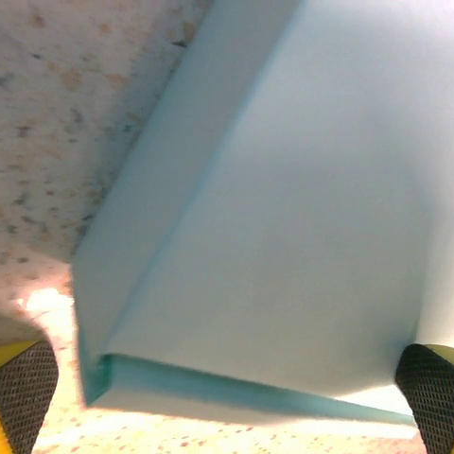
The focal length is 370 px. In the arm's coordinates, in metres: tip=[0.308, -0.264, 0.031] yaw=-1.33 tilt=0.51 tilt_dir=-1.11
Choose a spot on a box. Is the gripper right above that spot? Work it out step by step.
Box: at (299, 208)
Going straight down, the gripper lands at: (228, 361)
Offset right in the picture ~ 0.002 m
Offset up in the picture ~ 0.047 m
Picture right, in the arm's axes = (cos(yaw), sin(yaw)) = (cos(-1.33), sin(-1.33)) = (0.238, -0.971)
Picture up, in the arm's axes = (-sin(yaw), cos(yaw)) = (0.971, 0.238)
Move = offset right * picture right + offset up * picture up = 0.002 * (0.238, -0.971) + 0.047 * (0.971, 0.238) = (0.046, 0.009) m
Target = tip + move = (0.308, -0.264) + (0.046, 0.009) = (0.354, -0.255) m
Length of the move = sqrt(0.046**2 + 0.009**2) = 0.047 m
Lined up (within 0.02 m)? 0.047 >= 0.02, so no
